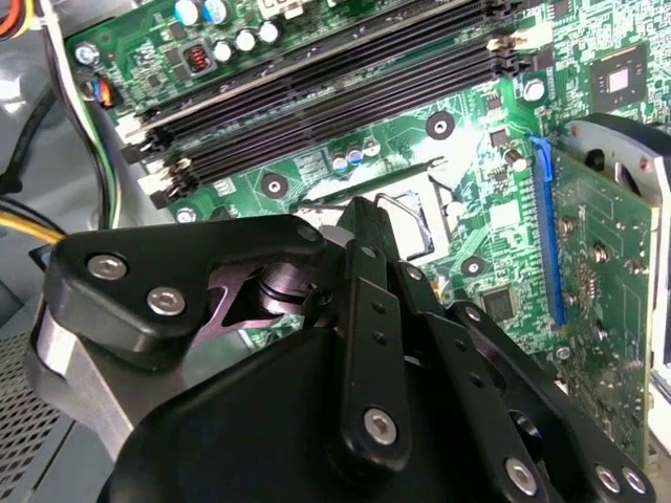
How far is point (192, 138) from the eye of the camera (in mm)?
170

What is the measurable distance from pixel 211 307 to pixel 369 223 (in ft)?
0.218

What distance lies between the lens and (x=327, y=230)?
0.446 ft

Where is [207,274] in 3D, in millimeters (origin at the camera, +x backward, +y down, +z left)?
(-83, 5, 26)

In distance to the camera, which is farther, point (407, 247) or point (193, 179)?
point (407, 247)

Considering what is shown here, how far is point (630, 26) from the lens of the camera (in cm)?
15.7

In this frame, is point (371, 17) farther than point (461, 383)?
Yes

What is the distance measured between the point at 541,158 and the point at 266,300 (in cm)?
12.6

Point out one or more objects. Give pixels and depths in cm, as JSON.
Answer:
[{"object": "upright expansion card", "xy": [598, 283], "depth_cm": 16.2}]

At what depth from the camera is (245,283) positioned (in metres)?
0.112

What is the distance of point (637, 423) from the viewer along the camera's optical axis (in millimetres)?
171

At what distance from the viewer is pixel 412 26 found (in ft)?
0.487

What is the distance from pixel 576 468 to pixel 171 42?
0.179 metres

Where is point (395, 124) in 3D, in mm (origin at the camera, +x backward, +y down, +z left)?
(-174, -52, -26)

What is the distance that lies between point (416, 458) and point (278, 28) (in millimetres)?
139

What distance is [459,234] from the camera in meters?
0.202

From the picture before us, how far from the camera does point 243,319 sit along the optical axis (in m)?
0.105

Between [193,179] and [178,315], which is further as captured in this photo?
[193,179]
